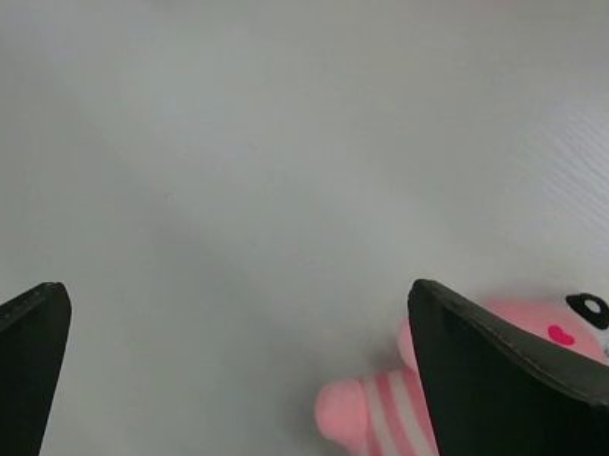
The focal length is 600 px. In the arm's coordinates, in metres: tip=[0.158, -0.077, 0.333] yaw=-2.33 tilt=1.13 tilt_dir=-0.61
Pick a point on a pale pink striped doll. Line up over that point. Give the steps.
Pale pink striped doll: at (374, 417)
Spot straight below the gripper: (370, 342)
Offset right in the picture ≈ 0.006 m
Offset up in the picture ≈ -0.049 m
Picture right, in the arm's axes = (cos(yaw), sin(yaw)) = (cos(-2.33), sin(-2.33)) = (-0.688, -0.725)
Picture up, in the arm's axes = (-sin(yaw), cos(yaw)) = (0.725, -0.688)
Move = offset right × picture right + offset up × picture up = 0.006 × (-0.688, -0.725) + (-0.049) × (0.725, -0.688) = (-0.040, 0.029) m
Goal = tip + move = (0.158, -0.077) + (-0.040, 0.029) = (0.118, -0.048) m
Distance to move = √((-0.040)² + 0.029²) = 0.049 m
Lined up already (within 0.02 m)? 0.049 ≥ 0.02, so no
